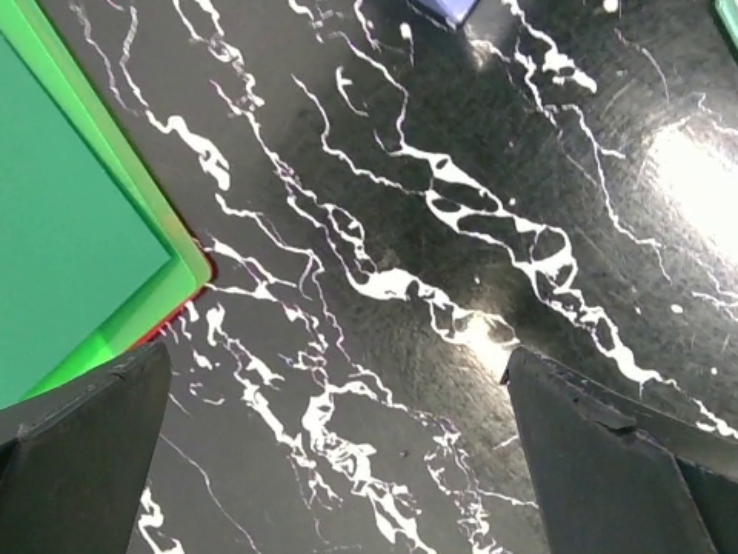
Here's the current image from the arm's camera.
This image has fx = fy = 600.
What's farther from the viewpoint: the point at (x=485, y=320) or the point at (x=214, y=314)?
the point at (x=214, y=314)

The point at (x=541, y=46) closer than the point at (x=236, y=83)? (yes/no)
yes

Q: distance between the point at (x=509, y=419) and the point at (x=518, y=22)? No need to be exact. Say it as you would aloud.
eighteen centimetres

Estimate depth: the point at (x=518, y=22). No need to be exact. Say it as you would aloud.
twenty-seven centimetres

